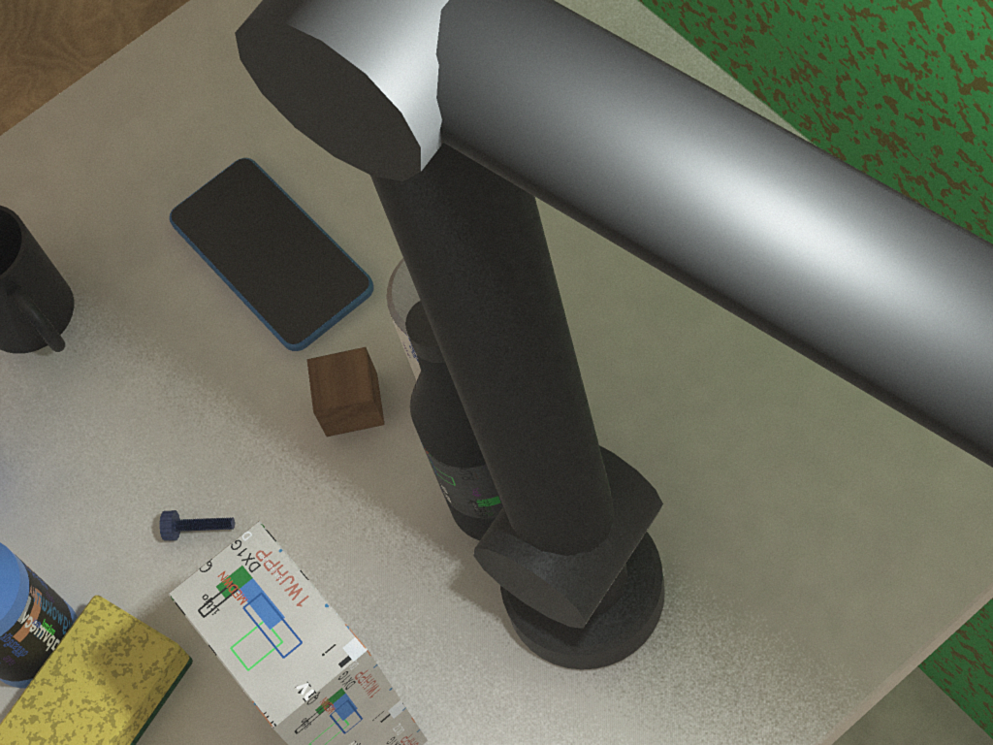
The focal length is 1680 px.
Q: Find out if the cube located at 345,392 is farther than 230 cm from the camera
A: No.
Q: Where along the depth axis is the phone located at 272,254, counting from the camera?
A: 115.3 cm.
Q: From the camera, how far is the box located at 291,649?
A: 84.2 cm.
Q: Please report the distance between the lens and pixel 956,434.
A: 48.6 cm.
